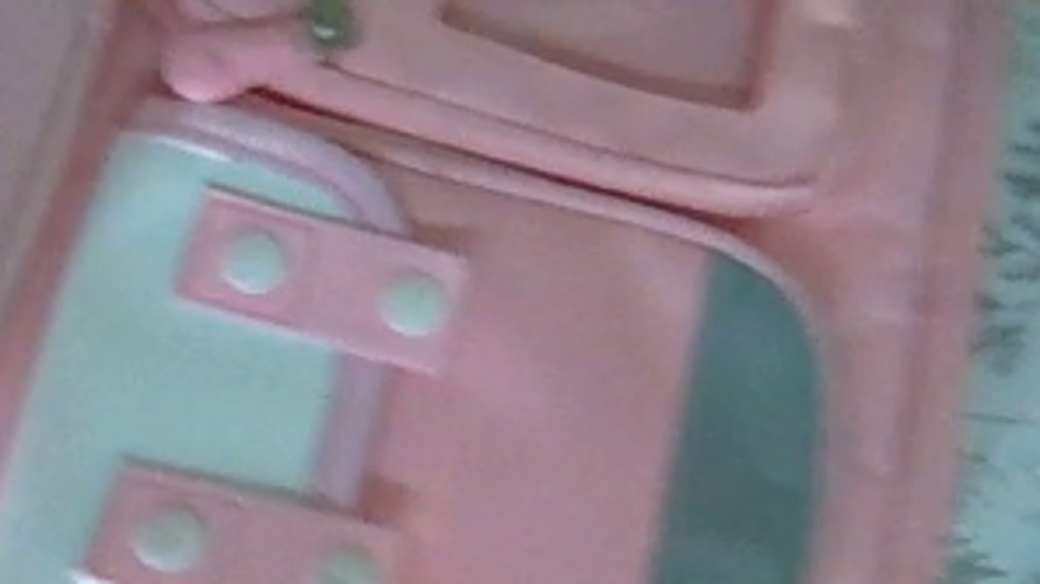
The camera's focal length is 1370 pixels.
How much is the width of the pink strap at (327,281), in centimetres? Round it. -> around 2 cm
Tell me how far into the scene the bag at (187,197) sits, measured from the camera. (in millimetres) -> around 262 mm
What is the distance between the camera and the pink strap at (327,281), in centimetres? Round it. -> around 26 cm
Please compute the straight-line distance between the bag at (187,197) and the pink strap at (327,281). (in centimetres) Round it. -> around 3 cm
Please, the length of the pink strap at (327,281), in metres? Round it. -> around 0.05 m
